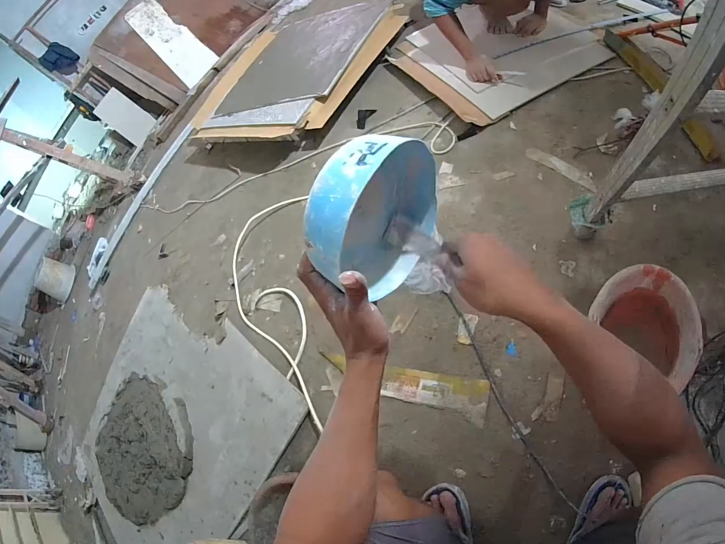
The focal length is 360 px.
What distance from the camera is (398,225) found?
0.42 m

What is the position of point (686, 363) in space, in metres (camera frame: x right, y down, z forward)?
(0.561, 0.151, 0.405)

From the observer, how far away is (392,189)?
1.338 ft

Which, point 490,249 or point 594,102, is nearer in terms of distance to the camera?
point 490,249

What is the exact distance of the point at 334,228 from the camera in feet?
0.94

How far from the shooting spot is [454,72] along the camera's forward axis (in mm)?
1108

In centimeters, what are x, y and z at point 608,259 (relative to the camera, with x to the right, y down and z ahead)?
(56.1, -3.3, 67.0)

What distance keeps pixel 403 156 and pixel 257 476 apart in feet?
2.87

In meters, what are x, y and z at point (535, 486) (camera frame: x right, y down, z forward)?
(0.348, 0.427, 0.556)

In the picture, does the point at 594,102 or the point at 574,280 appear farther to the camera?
the point at 594,102

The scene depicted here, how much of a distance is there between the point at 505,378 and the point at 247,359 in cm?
70.9

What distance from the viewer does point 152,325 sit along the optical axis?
1290mm

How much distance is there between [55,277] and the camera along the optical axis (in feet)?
6.50

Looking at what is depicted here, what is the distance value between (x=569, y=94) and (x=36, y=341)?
4292mm

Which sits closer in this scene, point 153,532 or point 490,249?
point 490,249

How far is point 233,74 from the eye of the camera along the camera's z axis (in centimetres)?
178.8

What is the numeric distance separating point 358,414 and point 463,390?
453mm

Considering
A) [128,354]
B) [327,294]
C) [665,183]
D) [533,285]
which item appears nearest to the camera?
[533,285]

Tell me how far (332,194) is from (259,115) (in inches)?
50.60

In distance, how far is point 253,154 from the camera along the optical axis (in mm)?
1407

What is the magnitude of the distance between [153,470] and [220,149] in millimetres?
1465

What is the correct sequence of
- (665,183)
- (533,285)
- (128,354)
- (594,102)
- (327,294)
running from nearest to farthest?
1. (533,285)
2. (327,294)
3. (665,183)
4. (594,102)
5. (128,354)

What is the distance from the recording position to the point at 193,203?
1548 millimetres
